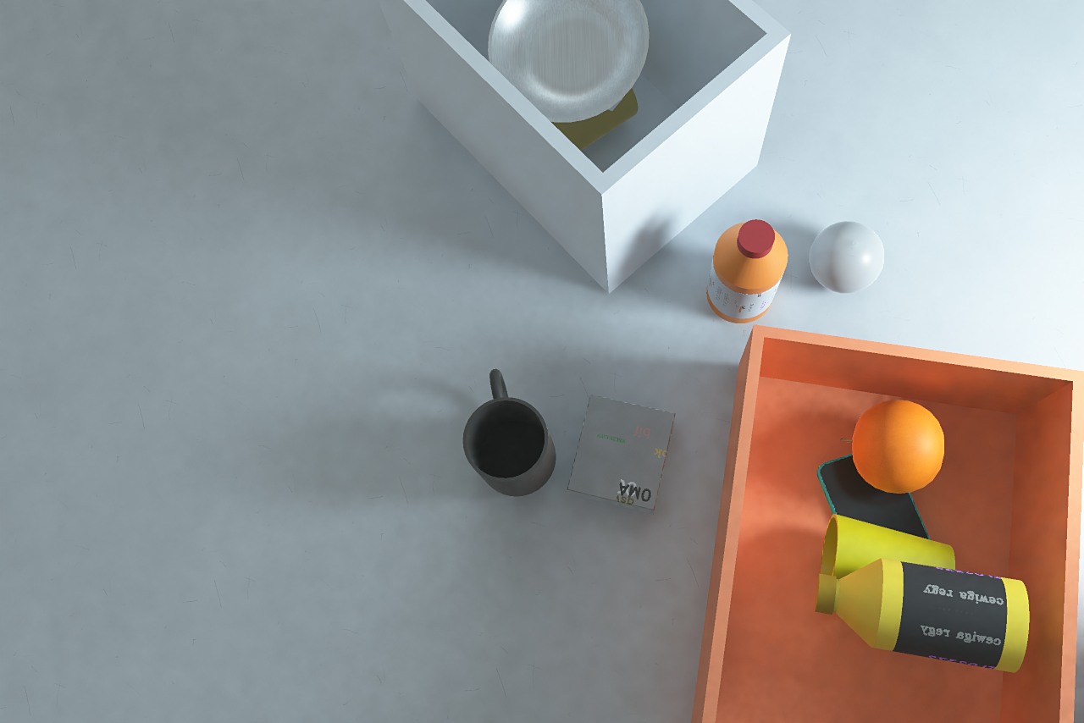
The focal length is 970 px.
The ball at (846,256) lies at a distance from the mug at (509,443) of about 14in.
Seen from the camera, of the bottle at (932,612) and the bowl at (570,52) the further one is the bowl.
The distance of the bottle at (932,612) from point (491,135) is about 21in.
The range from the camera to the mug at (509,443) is 36in.
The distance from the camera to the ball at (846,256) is 34in.
